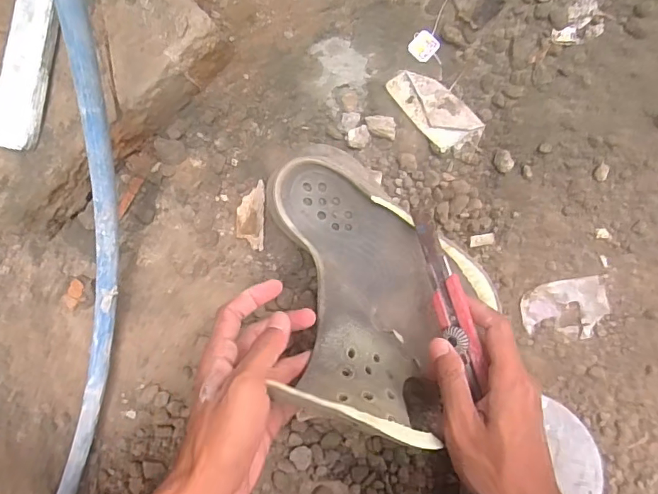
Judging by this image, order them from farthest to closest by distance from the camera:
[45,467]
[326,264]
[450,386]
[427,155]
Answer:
1. [45,467]
2. [427,155]
3. [326,264]
4. [450,386]

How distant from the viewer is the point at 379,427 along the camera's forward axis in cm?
34.5

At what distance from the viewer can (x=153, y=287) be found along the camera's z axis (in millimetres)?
486

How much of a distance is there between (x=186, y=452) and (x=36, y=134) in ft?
0.929

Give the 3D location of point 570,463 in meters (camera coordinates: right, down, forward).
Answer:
(0.211, 0.190, 0.434)

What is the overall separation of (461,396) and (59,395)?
40.0 centimetres

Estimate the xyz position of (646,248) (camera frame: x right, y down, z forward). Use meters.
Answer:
(0.303, 0.002, 0.473)

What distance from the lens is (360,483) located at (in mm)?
499

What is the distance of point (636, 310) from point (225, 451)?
0.397m

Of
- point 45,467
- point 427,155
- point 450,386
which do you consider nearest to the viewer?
point 450,386

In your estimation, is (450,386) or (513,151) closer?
(450,386)

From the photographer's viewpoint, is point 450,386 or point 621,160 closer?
point 450,386

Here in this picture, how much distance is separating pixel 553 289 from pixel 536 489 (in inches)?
7.95

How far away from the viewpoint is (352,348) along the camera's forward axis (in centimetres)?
43.2

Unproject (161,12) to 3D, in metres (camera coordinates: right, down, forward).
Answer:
(-0.134, -0.188, 0.397)

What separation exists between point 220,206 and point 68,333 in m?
0.194

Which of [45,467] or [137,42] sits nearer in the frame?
[137,42]

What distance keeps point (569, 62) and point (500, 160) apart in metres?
0.117

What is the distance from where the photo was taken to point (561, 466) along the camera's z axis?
0.434 metres

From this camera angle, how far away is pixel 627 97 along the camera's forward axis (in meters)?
0.471

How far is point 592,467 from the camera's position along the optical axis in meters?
0.442

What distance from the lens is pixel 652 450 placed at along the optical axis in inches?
18.73

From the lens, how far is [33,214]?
42.7 centimetres
